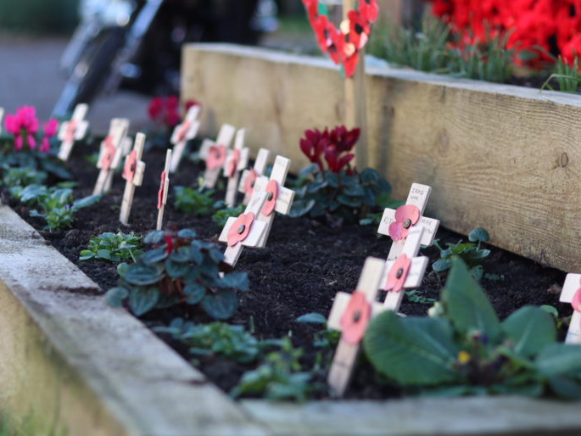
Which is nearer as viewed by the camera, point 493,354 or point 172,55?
point 493,354

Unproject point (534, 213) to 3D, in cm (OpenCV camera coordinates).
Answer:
(70, -1, 261)

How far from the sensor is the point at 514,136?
2685 mm

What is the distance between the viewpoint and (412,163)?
10.4ft

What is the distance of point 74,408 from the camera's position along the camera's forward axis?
5.34 ft

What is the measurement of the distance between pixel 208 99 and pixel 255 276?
2.33 metres

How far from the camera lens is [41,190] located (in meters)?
3.22

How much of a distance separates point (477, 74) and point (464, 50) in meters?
0.29

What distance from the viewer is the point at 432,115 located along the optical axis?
10.00ft

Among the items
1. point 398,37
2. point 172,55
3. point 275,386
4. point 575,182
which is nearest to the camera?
point 275,386

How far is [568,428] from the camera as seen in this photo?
143cm

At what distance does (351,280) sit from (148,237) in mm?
743

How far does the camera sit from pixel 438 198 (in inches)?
119

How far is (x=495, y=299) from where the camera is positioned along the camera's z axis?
2.40 m

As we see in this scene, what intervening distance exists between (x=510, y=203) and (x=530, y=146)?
19 centimetres

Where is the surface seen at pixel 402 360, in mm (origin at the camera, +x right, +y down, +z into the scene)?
(203, 259, 1651)

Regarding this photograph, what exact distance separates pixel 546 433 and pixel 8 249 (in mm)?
1560

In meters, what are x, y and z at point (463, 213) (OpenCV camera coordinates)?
(0.55, -0.01, 2.91)

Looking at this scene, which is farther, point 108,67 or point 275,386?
point 108,67

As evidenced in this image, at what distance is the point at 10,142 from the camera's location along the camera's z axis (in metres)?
3.81

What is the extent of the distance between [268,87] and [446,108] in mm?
1278

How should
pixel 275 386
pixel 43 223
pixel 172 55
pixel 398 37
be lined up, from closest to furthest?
pixel 275 386 → pixel 43 223 → pixel 398 37 → pixel 172 55

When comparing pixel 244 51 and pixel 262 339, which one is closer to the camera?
pixel 262 339
